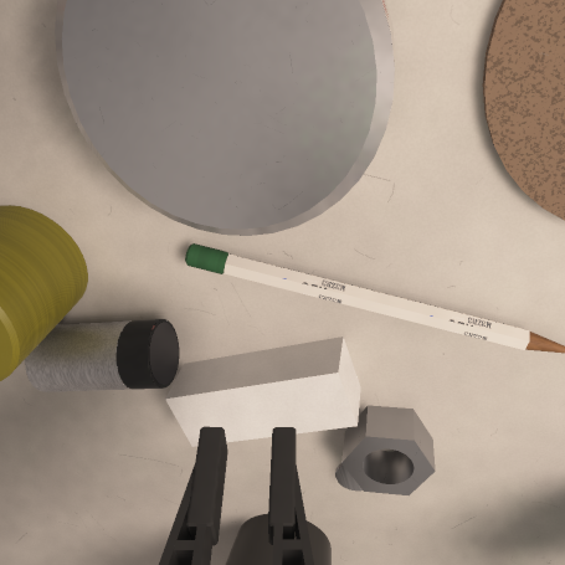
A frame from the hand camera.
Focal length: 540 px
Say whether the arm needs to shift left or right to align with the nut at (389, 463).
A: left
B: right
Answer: B
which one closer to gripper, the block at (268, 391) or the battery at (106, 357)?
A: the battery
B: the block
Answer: B
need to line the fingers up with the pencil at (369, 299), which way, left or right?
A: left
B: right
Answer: B
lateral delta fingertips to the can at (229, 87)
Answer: 0.4 cm left
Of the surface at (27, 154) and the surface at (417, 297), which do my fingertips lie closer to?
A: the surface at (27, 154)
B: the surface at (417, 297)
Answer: B
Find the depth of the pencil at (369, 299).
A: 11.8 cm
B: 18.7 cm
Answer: B
